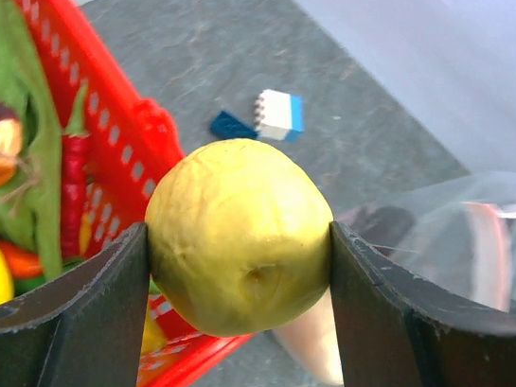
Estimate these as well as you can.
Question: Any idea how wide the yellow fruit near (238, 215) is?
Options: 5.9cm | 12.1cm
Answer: 5.9cm

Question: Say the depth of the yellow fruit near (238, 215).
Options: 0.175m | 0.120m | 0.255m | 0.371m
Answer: 0.120m

